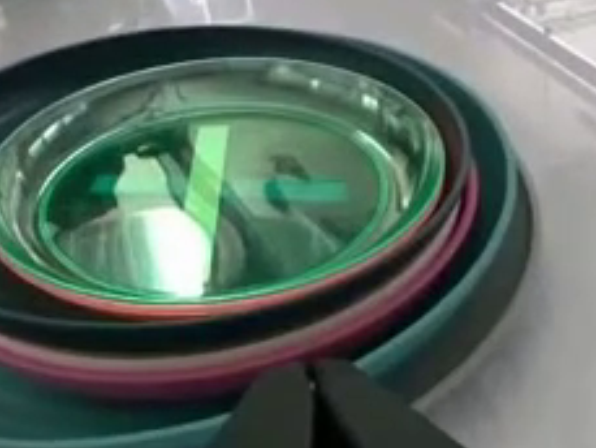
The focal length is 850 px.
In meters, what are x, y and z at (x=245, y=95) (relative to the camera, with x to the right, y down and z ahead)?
(-0.022, -0.051, 0.342)

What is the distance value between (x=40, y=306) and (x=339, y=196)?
0.108 metres

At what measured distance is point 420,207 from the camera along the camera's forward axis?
0.853 feet

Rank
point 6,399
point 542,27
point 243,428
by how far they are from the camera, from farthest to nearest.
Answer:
point 542,27
point 6,399
point 243,428

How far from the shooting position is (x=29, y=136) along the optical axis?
316mm

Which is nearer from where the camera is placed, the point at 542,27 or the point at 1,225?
the point at 1,225

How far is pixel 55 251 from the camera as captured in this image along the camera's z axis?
26.7 centimetres

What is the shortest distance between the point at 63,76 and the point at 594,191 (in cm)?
21.8

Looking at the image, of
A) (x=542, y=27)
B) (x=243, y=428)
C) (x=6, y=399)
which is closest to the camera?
(x=243, y=428)

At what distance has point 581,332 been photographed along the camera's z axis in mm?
279

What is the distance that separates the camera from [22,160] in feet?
1.001

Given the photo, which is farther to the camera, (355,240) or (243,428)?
(355,240)

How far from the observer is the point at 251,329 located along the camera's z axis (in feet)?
0.734

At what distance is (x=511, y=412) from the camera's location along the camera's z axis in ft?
0.832

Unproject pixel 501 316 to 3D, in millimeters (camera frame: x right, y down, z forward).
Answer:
(58, 27, 248)

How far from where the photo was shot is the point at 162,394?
228 millimetres

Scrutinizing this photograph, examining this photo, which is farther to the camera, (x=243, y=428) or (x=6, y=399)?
(x=6, y=399)

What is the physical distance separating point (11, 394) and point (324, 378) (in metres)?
0.184

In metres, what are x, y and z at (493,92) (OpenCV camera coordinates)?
(0.092, -0.062, 0.419)

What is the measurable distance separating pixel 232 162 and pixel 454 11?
0.238 m

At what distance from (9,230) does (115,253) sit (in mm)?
36

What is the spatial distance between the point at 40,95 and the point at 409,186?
0.158 m

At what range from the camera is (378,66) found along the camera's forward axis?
0.338 m
